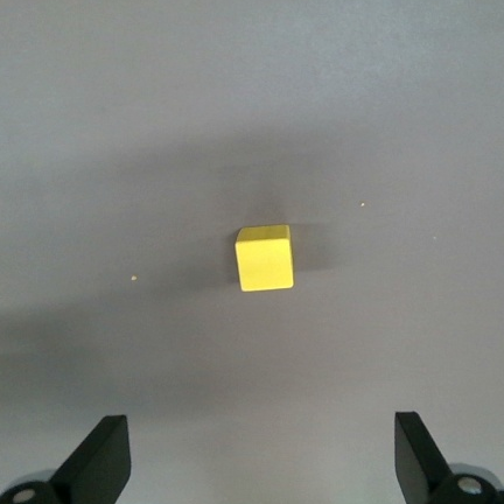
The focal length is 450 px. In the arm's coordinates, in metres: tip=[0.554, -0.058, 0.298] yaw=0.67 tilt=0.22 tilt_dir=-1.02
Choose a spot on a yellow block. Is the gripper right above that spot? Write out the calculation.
Yellow block: at (261, 246)
Where the gripper would land: (285, 217)
Gap right in the image ~ -0.021 m
Gap up in the image ~ -0.015 m
Image right, in the arm's axes = (cos(yaw), sin(yaw)) = (cos(0.67), sin(0.67)) = (0.784, 0.621)
Image up, in the arm's axes = (-sin(yaw), cos(yaw)) = (-0.621, 0.784)
Move = gap right * image right + gap up * image up = -0.021 * (0.784, 0.621) + (-0.015) * (-0.621, 0.784) = (-0.007, -0.025) m
New position = tip + move = (0.554, -0.058) + (-0.007, -0.025) = (0.547, -0.083) m
Length of the move = sqrt((-0.007)**2 + (-0.025)**2) = 0.026 m
Lined up (within 0.02 m)? 0.026 >= 0.02, so no
